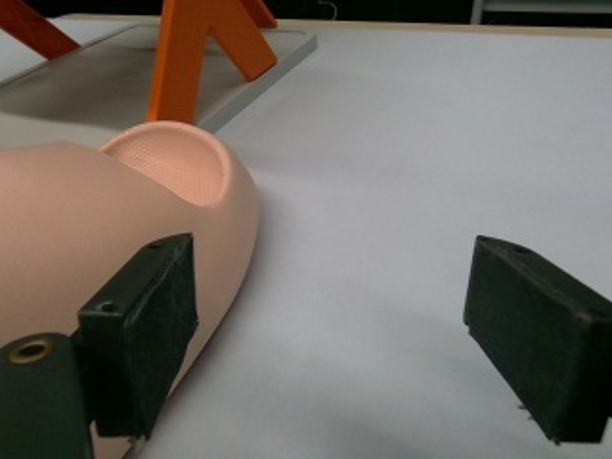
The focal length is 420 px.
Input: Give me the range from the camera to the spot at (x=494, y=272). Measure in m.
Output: Its depth is about 0.089 meters.
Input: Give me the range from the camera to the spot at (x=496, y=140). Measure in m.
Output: Its depth is about 0.238 meters.
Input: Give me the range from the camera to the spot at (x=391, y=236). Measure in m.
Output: Its depth is about 0.188 meters.
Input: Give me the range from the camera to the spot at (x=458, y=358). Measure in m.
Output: Its depth is about 0.142 meters.
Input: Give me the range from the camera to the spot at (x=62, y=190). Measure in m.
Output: Its depth is about 0.120 meters.
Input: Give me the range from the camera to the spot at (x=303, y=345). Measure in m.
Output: Its depth is about 0.151 meters.
